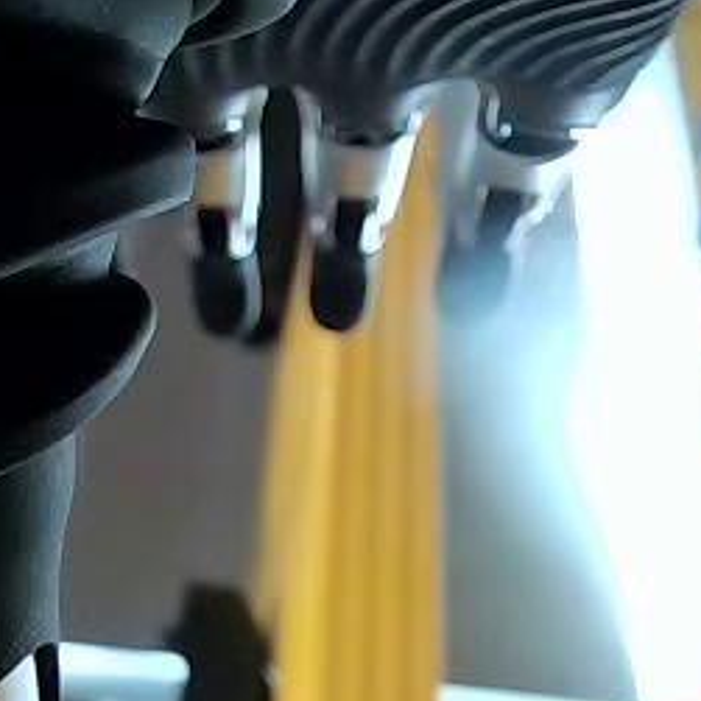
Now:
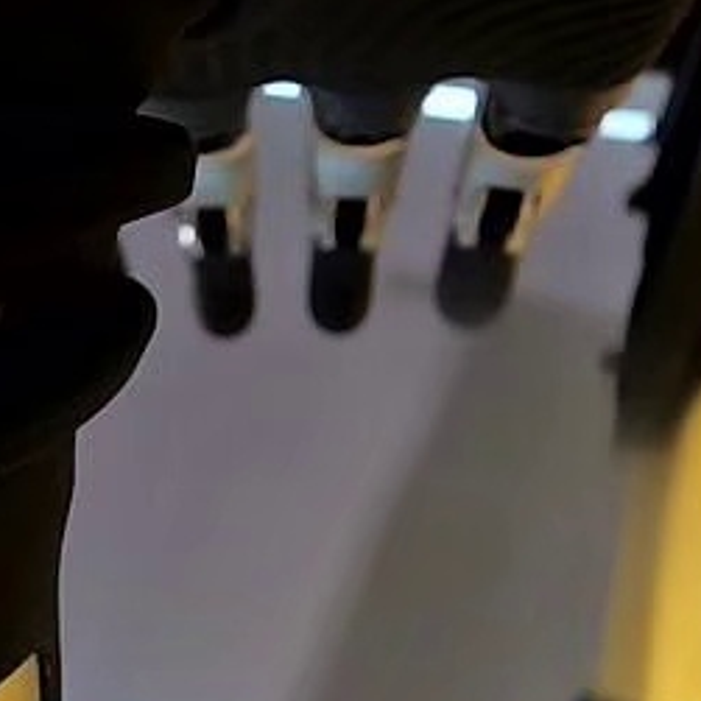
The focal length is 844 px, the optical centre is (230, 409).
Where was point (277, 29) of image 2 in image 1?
on the gripper
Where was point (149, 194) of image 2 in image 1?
on the gripper
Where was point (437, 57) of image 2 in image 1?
on the gripper
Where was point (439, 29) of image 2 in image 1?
on the gripper
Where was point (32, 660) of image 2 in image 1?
on the gripper
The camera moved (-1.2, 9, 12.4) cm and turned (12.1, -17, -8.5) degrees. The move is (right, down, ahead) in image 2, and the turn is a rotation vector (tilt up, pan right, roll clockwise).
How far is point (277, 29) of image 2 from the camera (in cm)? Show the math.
Match in image 1: it moves with the camera, so can't triangulate
Depth ≈ 7.3 cm
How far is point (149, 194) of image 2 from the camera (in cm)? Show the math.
Match in image 1: it moves with the camera, so can't triangulate
Depth ≈ 6.2 cm
